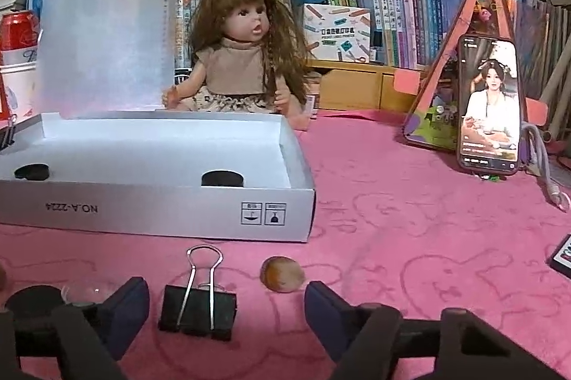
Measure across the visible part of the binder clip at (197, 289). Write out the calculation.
True size ≈ 3.2 cm
Endpoints: (168, 285), (235, 296)
Apparent size = √((235 - 168)² + (296 - 285)²) = 68 px
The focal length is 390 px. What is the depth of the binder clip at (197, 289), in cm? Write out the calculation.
Distance = focal length · true size / apparent size = 390 · 3.2 / 68 = 18.4 cm
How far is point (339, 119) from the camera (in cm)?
61.5
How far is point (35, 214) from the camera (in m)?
0.24
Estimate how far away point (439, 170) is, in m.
0.40
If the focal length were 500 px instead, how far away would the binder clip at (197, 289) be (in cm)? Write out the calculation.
Distance = focal length · true size / apparent size = 500 · 3.2 / 68 = 23.5 cm
